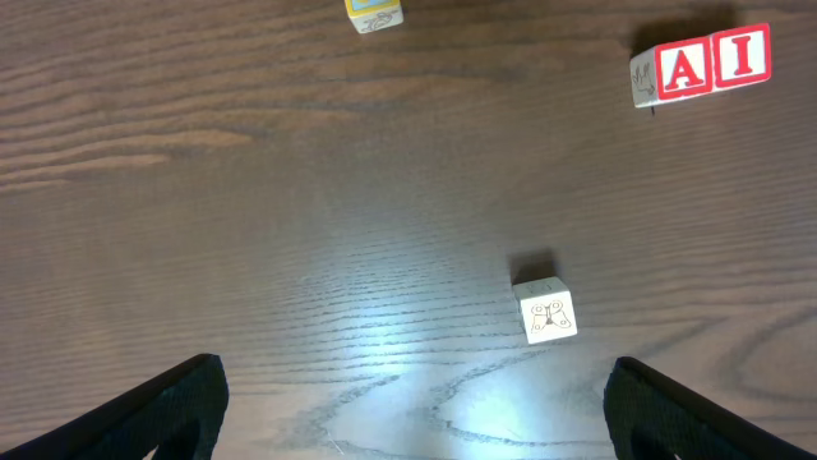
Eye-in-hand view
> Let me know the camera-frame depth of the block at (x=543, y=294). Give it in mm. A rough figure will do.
247 mm
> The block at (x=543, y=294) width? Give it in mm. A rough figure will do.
30 mm
